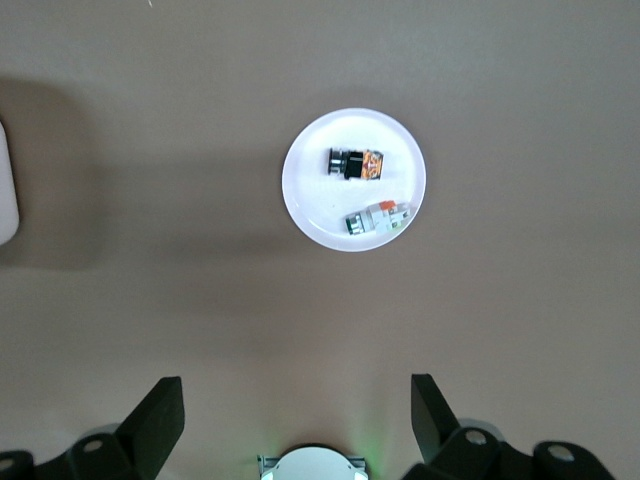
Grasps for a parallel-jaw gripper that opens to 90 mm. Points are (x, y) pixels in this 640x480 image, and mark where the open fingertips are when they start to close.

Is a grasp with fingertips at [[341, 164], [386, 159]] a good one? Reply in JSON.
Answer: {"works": false, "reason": "finger_hits_object"}

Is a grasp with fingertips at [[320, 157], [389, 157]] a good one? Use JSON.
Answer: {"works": true}

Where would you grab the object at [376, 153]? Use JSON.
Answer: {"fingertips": [[352, 185], [356, 140]]}

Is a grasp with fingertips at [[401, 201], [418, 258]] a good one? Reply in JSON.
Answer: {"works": false, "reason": "slips"}

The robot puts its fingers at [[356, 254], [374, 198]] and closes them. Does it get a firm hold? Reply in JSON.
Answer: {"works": true}

